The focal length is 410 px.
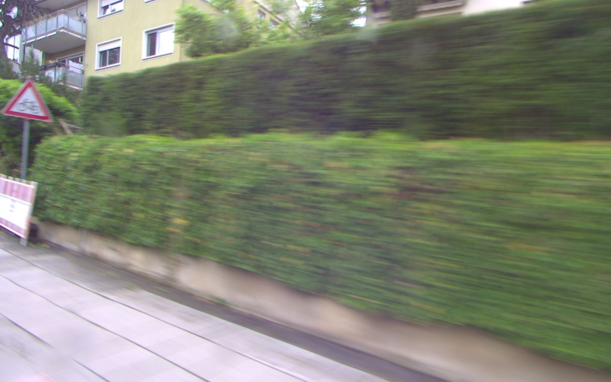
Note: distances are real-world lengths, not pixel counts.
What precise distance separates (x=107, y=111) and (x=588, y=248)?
26.6 ft

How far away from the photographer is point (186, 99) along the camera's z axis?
22.2ft

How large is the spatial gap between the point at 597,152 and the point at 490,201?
0.79 metres

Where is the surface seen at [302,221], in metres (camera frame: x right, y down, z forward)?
(-0.03, 0.30, 4.29)

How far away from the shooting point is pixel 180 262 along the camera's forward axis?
5.46 m

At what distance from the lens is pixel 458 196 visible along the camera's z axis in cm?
347

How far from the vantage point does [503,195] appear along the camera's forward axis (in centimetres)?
332

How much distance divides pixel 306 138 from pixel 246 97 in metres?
1.84

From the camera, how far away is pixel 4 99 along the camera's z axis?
8.42 m

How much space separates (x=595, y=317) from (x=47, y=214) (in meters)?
8.10

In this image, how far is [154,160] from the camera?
228 inches

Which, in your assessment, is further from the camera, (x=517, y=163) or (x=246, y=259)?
(x=246, y=259)

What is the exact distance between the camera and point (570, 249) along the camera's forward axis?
2955mm

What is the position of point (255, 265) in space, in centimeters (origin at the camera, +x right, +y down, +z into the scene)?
(-55, 79, 455)

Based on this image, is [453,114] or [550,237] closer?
[550,237]

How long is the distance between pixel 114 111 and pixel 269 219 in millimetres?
5186

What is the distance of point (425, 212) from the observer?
3.62 meters

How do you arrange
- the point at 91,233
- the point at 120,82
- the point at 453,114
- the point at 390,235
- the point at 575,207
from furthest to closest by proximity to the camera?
the point at 120,82, the point at 91,233, the point at 453,114, the point at 390,235, the point at 575,207

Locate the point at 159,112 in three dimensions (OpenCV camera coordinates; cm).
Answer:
(-254, -132, 736)

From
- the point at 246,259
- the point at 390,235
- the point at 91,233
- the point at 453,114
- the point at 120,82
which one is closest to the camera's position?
the point at 390,235

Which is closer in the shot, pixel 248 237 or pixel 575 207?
pixel 575 207

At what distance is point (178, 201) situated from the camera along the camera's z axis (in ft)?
18.0

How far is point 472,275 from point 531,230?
1.83ft
